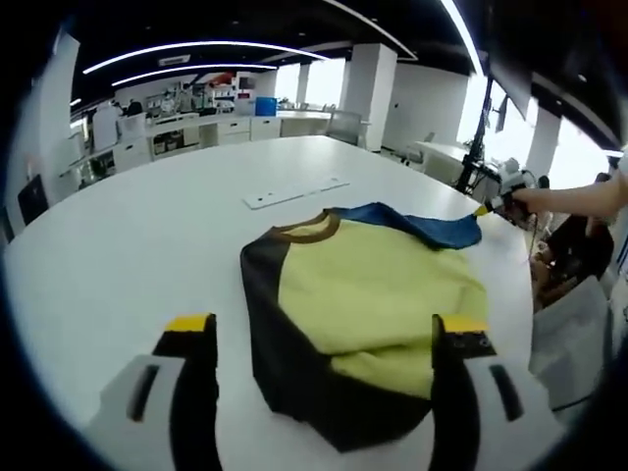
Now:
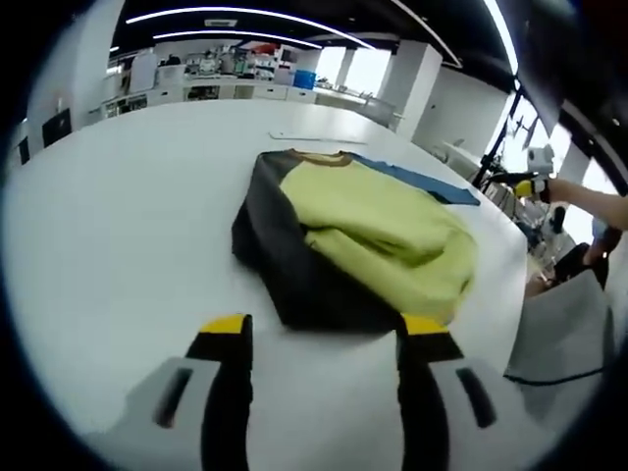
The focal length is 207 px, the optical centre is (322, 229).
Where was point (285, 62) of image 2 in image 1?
[243, 90]
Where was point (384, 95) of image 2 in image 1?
[346, 105]
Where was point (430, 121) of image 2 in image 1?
[396, 120]
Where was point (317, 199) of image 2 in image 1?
[322, 308]
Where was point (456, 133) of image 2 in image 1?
[425, 128]
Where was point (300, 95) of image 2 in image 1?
[264, 124]
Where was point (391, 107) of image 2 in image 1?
[356, 116]
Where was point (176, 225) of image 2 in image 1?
hidden
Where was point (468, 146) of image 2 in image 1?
[440, 140]
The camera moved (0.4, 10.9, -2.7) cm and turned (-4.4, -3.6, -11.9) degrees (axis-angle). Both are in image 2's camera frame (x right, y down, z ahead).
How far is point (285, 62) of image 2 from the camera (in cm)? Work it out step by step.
In image 1: (243, 90)
Lens distortion: too large to triangulate
Depth by eye ~ 386.4 cm
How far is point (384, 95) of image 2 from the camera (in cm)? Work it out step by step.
In image 1: (346, 105)
Lens distortion: too large to triangulate
Depth by eye ~ 386.4 cm
